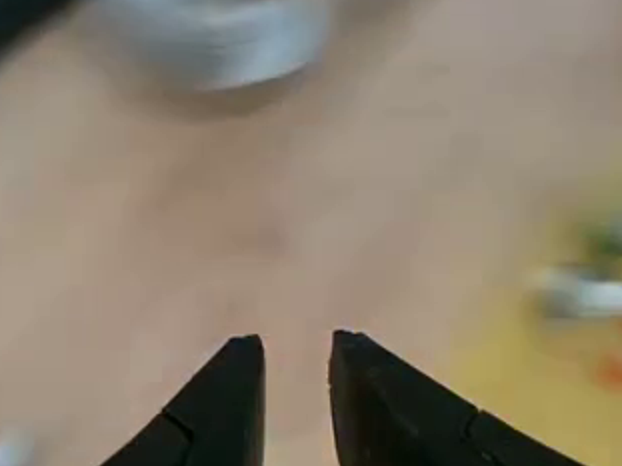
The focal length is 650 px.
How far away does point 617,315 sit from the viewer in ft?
1.343

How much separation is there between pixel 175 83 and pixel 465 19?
219 millimetres

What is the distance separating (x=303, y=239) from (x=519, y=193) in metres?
0.150

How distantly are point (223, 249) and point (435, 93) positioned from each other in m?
0.184

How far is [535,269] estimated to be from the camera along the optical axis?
0.404 meters

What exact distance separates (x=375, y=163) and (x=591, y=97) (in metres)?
0.184

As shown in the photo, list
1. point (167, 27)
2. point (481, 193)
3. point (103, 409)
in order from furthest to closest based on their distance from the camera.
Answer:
point (481, 193) > point (167, 27) > point (103, 409)

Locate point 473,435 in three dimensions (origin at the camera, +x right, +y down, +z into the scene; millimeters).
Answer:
(17, 21, 71)

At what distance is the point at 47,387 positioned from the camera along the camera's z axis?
0.287 metres

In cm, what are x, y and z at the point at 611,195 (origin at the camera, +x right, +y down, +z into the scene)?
(19.3, -2.5, 44.7)

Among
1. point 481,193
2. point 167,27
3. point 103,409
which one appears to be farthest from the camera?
point 481,193

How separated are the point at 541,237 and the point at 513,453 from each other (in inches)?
14.49

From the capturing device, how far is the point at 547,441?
36.3 centimetres

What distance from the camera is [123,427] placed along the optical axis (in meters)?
0.292

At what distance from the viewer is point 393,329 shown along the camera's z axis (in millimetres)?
358

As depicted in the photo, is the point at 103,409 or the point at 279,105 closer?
the point at 103,409

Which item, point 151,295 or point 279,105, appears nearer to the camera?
point 151,295

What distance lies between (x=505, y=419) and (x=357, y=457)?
295 mm

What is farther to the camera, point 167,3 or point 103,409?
point 167,3

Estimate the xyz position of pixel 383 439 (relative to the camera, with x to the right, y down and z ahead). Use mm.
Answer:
(8, 25, 79)

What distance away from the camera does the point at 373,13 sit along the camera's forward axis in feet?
1.449

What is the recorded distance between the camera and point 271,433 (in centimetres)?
31.4

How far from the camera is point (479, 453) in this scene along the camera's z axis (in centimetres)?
6.7
